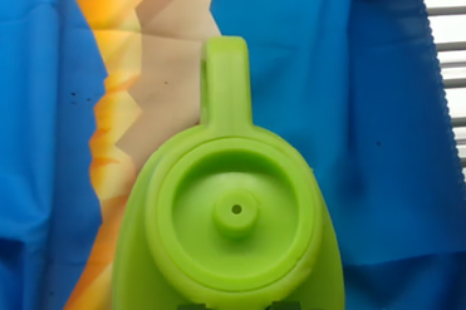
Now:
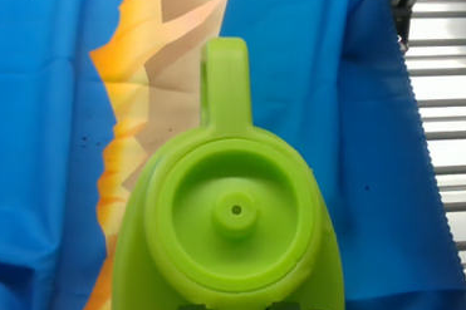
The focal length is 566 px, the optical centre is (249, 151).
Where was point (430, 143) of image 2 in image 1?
[448, 92]
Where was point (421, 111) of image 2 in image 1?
[440, 55]
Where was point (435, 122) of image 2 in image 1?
[455, 67]
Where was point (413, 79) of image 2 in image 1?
[433, 20]
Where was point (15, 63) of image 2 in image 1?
out of view
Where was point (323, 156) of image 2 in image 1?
[332, 110]
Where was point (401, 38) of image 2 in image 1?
out of view
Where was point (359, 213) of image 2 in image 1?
[370, 172]
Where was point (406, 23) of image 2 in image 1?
out of view
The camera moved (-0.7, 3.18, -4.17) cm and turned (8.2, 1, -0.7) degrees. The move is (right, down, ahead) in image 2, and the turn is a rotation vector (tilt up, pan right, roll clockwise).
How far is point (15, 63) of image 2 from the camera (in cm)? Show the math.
In image 1: out of view, so can't triangulate
Depth ≈ 57.8 cm
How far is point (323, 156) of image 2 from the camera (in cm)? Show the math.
In image 1: (332, 110)
Lens distortion: small
Corrected for the turn = (332, 110) rotated by (-8.2, -1, 0.7) degrees = (322, 192)
Shift in y = 192 - 156 = 36 px
Pixels from centre = 192 - 151 = 41 px
Depth = (focal length × move down - pixels from centre × move ahead) / shift = (566 × 3.18 - 41 × (-4.17)) / 36 = (1799.88 - (-170.97)) / 36 = 1970.85 / 36 = 54.7 cm
